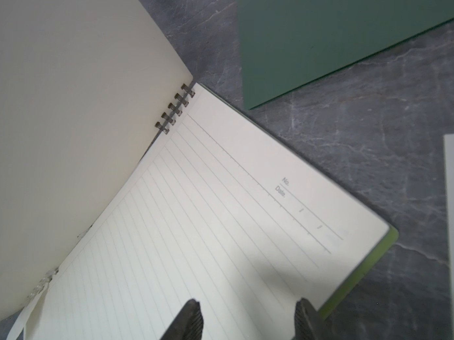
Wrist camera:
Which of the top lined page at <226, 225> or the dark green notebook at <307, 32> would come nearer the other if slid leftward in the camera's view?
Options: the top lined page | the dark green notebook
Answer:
the dark green notebook
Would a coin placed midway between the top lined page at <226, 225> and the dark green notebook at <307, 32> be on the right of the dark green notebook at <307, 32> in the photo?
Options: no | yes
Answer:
no
